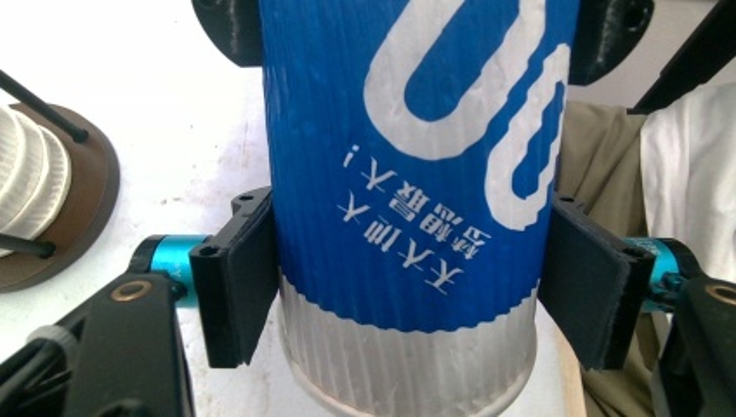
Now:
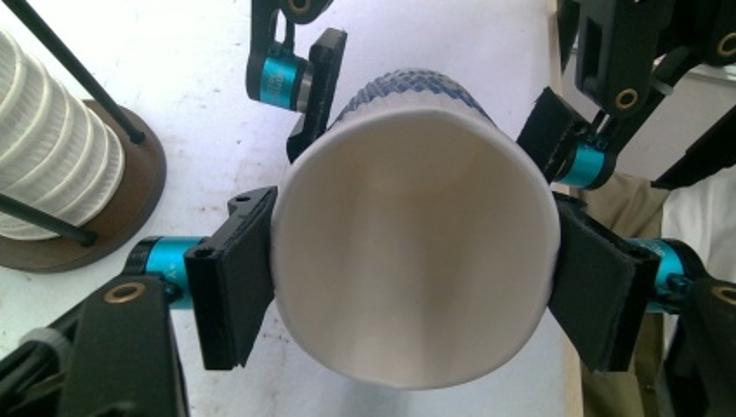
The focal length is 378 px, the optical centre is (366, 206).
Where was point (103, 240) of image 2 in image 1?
[62, 249]
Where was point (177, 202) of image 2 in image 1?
[137, 198]
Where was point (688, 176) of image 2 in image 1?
[664, 97]
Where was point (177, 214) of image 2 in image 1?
[138, 211]
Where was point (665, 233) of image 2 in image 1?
[644, 160]
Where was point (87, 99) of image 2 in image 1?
[13, 104]
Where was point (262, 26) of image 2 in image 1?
moved
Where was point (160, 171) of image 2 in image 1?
[113, 168]
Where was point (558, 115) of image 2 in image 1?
moved
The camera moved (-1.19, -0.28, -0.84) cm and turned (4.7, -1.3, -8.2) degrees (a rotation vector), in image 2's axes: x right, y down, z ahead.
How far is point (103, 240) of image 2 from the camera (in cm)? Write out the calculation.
In image 1: (62, 249)
Lens distortion: small
Without the rotation = (62, 249) rotated by (-4.7, 1.3, 8.2) degrees = (68, 237)
Disparity in x = 68 - 103 = -35 px
Pixels from centre = 68 - 366 = -298 px
Depth = (focal length * move right - pixels from centre * move ahead) / disparity = (378 * (-1.19) - (-298) * (-0.84)) / (-35) = (-449.82 - 250.32) / (-35) = -700.14 / (-35) = 20.0 cm
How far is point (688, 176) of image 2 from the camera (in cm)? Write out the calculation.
In image 1: (664, 97)
Lens distortion: small
Without the rotation = (664, 97) rotated by (-4.7, 1.3, 8.2) degrees = (684, 172)
Disparity in x = 684 - 688 = -4 px, too small to triangulate
Depth by eye ~ 44.8 cm
